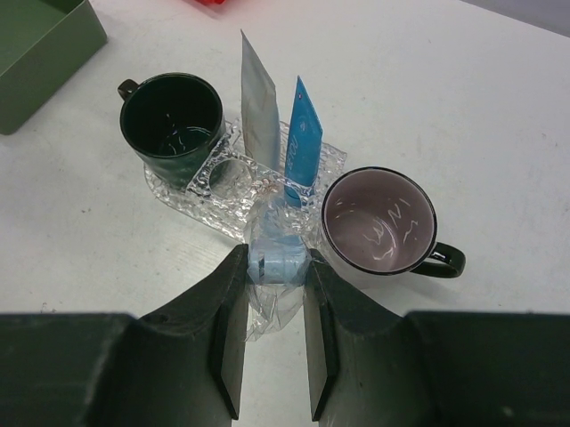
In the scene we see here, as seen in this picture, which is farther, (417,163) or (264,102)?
(417,163)

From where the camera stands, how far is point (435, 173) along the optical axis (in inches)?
15.11

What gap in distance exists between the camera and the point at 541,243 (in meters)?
0.356

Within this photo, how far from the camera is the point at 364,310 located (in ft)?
0.265

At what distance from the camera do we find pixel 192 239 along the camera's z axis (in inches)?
13.96

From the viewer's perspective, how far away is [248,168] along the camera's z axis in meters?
0.299

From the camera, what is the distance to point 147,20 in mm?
459

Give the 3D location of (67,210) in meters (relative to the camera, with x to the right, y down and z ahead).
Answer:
(-0.227, -0.002, 0.365)

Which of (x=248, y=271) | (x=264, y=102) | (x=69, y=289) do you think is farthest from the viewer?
(x=69, y=289)

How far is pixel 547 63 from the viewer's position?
0.440m

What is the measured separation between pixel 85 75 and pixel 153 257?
0.255 m

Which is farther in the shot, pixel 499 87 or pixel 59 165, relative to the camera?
pixel 499 87

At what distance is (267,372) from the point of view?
31.2cm

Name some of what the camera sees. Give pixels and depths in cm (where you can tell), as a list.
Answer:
- toothbrush [278,265]: 13.4 cm
- tray [191,200]

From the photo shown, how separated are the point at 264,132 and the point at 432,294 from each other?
22.4 centimetres

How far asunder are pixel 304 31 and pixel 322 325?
0.457 metres

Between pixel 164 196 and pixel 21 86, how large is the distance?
19.8 cm

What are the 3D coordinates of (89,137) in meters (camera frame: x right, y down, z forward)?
(-0.220, -0.085, 0.396)
